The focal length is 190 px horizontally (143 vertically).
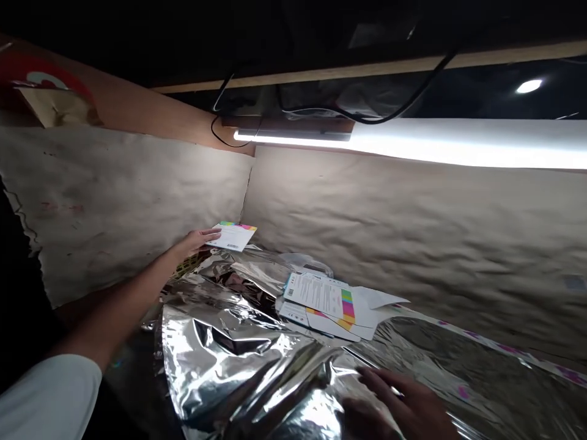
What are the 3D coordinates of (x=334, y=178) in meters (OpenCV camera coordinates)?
(0.116, -0.166, 0.610)

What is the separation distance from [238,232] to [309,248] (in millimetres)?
279

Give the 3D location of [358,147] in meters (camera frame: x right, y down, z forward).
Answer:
(0.119, -0.186, 0.398)

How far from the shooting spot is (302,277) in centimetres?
65.7

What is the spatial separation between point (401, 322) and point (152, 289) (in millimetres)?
668

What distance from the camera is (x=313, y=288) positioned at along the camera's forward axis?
0.617 meters

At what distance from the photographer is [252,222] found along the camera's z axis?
2.582 ft

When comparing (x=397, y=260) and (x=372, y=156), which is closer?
(x=372, y=156)

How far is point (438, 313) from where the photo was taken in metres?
0.665

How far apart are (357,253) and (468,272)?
0.259 metres

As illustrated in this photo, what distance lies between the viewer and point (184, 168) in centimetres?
43.4

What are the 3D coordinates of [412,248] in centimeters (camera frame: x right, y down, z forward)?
(33.0, 10.7, 62.7)

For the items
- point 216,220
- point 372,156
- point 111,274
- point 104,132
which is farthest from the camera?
point 216,220

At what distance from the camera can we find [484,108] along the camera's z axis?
16.71 inches

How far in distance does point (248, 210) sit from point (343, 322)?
0.568 m

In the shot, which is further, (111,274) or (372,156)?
(372,156)

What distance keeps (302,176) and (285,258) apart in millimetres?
403

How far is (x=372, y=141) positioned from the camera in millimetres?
386

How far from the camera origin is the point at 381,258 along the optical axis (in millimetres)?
664

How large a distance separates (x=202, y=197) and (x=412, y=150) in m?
0.503

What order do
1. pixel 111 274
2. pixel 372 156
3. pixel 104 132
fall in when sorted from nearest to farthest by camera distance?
pixel 104 132 < pixel 111 274 < pixel 372 156

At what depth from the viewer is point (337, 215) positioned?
2.148 feet

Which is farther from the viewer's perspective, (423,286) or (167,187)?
(423,286)
